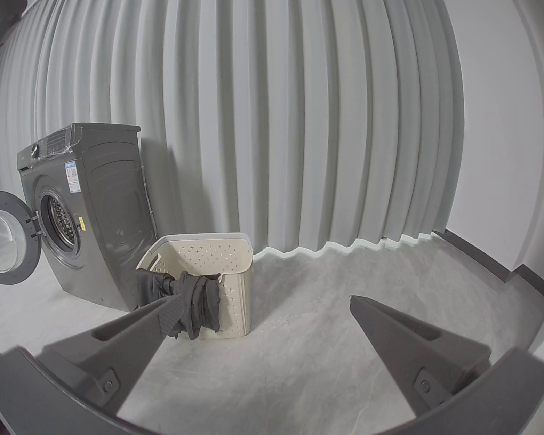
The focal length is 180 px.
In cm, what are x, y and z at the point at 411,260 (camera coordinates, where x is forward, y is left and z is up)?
(105.2, -95.3, -30.8)

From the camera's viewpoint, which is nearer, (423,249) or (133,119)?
(133,119)

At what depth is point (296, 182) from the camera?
103.2cm

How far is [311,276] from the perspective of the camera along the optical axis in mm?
993

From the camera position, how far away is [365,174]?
3.413 ft

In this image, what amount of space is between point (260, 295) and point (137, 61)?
1.53 metres

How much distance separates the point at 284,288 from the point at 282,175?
61.6 cm

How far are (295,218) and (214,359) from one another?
0.85 metres

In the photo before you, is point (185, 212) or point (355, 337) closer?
point (355, 337)

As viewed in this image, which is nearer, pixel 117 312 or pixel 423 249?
pixel 117 312

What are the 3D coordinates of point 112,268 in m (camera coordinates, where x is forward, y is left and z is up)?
(0.572, 0.651, -0.220)

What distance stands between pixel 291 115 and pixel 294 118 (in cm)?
2.1

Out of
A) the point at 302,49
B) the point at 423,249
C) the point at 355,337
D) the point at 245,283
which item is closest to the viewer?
the point at 245,283

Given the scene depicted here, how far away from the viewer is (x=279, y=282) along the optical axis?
96.0 cm

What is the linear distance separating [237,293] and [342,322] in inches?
19.32

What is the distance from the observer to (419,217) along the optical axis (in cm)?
117.8

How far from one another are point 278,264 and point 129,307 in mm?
843

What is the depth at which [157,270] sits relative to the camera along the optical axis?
61.6cm

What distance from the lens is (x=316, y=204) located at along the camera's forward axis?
3.565 feet

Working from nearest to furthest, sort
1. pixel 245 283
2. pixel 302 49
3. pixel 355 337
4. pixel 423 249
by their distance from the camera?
pixel 245 283 → pixel 355 337 → pixel 302 49 → pixel 423 249

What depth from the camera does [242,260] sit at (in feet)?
2.49

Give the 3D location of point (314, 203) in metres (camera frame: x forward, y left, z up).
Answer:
(1.091, -0.259, 0.084)

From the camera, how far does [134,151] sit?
70.9 centimetres
